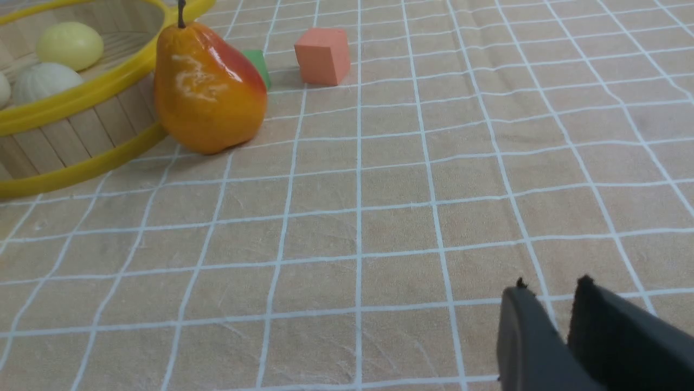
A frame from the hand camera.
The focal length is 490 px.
Range to the basket seen at (82, 136)? No need to be exact. Say it as you would aloud.
three hundred sixty-two millimetres

what is distance between the surface at (638, 64) and the basket seen at (82, 136)
No need to be exact. Say it as you would aloud.
four hundred thirty-four millimetres

Camera-to-surface at (359, 137) range? No need to be exact. Say it as you would aloud.
three hundred seventy-seven millimetres

How far back from the lens is the surface at (394, 277)? No need to be exact. Say it as you would aloud.
two hundred seventy-four millimetres

Depth-wise, which is further back, the surface at (638, 64) or the surface at (45, 325)?
the surface at (638, 64)

